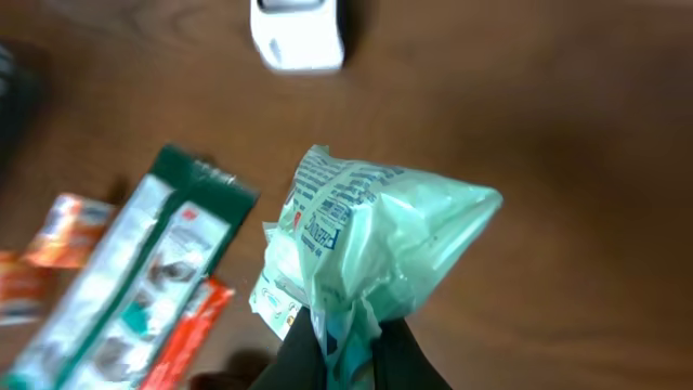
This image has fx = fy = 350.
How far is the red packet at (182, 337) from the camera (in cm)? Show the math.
Real size ≈ 2.9 cm
Opposite edges: (172, 331), (198, 347)
Size in pixels = √((198 − 172)² + (347 − 331)²) = 31 px
Depth = focal length × real size / size in pixels = 350 × 2.9 / 31 = 32.7 cm
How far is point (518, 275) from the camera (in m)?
0.28
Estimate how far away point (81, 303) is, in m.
0.37
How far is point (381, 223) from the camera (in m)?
0.09
